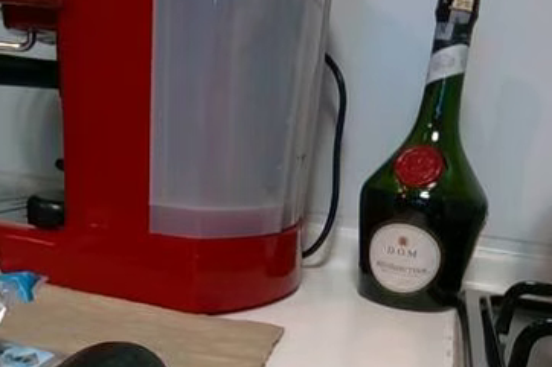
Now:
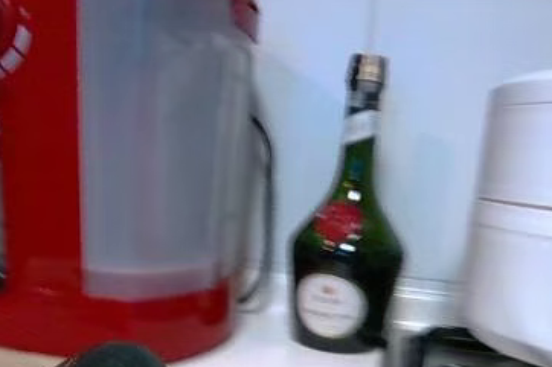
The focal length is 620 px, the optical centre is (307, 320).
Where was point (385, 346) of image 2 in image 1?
[459, 306]
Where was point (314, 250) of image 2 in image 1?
[390, 198]
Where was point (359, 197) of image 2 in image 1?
[442, 140]
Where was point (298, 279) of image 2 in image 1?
[368, 230]
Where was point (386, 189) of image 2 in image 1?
[470, 136]
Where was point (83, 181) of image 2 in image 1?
[151, 108]
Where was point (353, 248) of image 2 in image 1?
[432, 196]
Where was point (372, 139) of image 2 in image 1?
[461, 77]
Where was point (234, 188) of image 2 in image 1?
[306, 127]
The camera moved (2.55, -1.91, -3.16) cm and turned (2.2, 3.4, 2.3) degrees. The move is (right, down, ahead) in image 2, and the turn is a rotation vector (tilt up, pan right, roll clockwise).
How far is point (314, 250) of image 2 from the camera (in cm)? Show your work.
In image 1: (390, 198)
Lens distortion: small
Without the rotation = (390, 198) rotated by (-2.2, -3.4, -2.3) degrees = (348, 221)
Parallax in x = 348 - 314 = 34 px
Pixels from centre = 348 - 307 = 41 px
Depth = (focal length · move right - pixels from centre · move ahead) / parallax = (620 · 2.55 - 41 · (-3.16)) / 34 = (1581 - (-129.56)) / 34 = 1710.56 / 34 = 50.3 cm
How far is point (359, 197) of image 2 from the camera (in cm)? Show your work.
In image 1: (442, 140)
Lens distortion: small
Without the rotation = (442, 140) rotated by (-2.2, -3.4, -2.3) degrees = (396, 163)
Parallax in x = 396 - 359 = 37 px
Pixels from centre = 396 - 307 = 89 px
Depth = (focal length · move right - pixels from centre · move ahead) / parallax = (620 · 2.55 - 89 · (-3.16)) / 37 = (1581 - (-281.24)) / 37 = 1862.24 / 37 = 50.3 cm
